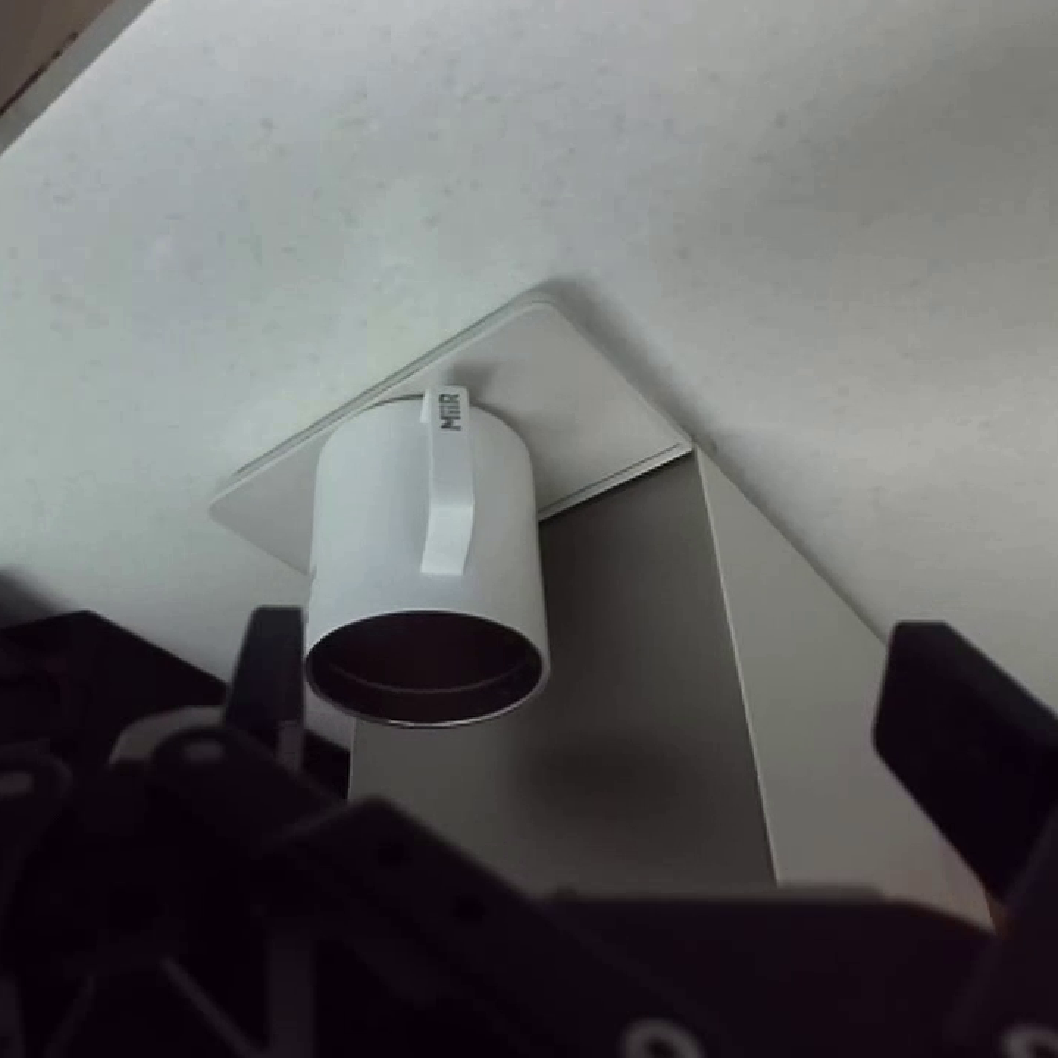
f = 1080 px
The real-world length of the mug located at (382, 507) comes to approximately 0.126m.
